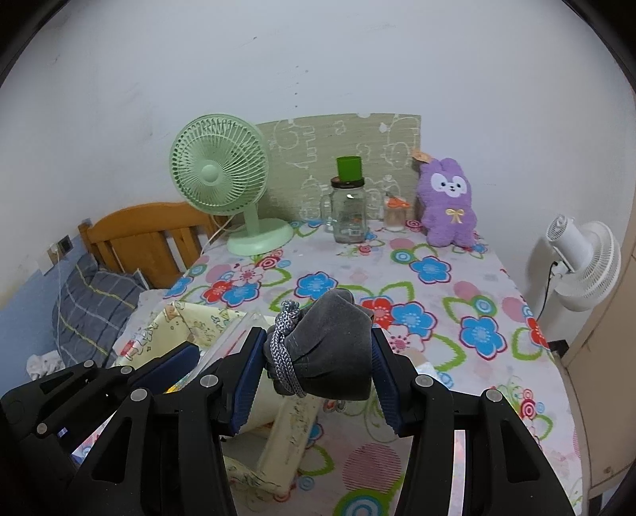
distance from camera to point (151, 226): 741 millimeters
range to the floral cloth at (429, 302): 361 millimeters
depth reading for the box at (290, 429): 153 millimeters
the grey drawstring pouch at (334, 345) depth value: 102 millimeters
sensor-to-point (301, 349) distance: 105 millimeters
measured distance the box at (290, 429) to the green desk fan at (223, 179): 413 millimeters
camera range to the green desk fan at (223, 179): 407 millimeters
the small toothpick jar at (394, 214) depth from viewpoint: 545 millimeters
